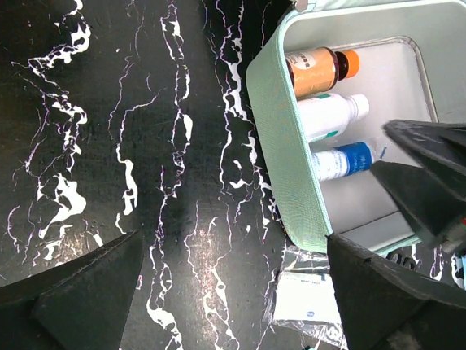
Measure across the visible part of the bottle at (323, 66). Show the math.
True span ≈ 4.1 cm
Opposite edges: (319, 48), (330, 89)
Apparent span = √((330 - 319)² + (89 - 48)²) = 42 px
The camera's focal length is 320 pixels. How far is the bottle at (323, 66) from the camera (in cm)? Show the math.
Distance = focal length · true span / apparent span = 320 · 4.1 / 42 = 31.2 cm
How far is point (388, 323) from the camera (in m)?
0.089
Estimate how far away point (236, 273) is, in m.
0.329
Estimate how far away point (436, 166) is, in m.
0.207
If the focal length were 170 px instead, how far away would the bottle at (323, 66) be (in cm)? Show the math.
Distance = focal length · true span / apparent span = 170 · 4.1 / 42 = 16.6 cm
